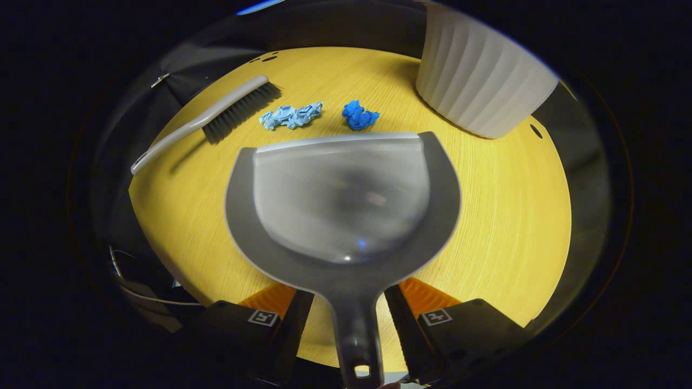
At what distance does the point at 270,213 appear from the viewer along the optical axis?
158mm

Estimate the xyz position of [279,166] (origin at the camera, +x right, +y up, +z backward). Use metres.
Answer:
(-0.071, 0.039, -0.170)

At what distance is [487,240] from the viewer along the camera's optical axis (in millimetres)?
145

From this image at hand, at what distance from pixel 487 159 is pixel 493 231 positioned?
115 mm

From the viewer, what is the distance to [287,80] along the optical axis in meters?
0.25

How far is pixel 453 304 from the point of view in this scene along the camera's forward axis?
2.78 inches

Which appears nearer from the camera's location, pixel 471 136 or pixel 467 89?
pixel 467 89

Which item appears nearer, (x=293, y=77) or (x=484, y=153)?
(x=484, y=153)

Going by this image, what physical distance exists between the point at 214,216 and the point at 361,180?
0.585 ft

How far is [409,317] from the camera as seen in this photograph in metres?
0.07

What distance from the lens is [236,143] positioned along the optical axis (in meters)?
0.20

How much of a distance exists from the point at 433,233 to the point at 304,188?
12.6cm

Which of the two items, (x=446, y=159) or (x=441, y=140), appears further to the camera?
(x=441, y=140)

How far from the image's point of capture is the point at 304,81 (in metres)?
0.24

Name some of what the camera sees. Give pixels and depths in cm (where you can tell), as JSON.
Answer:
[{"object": "desk", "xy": [502, 216]}, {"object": "darker blue wad", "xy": [359, 115], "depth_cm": 18.1}, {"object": "pale blue crumple", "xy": [291, 115], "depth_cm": 19.5}]

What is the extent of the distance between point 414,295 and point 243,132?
28.9cm

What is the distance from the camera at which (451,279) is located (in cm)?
13.6

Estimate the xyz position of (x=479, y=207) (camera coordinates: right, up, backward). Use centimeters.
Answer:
(15.3, -1.1, -15.8)
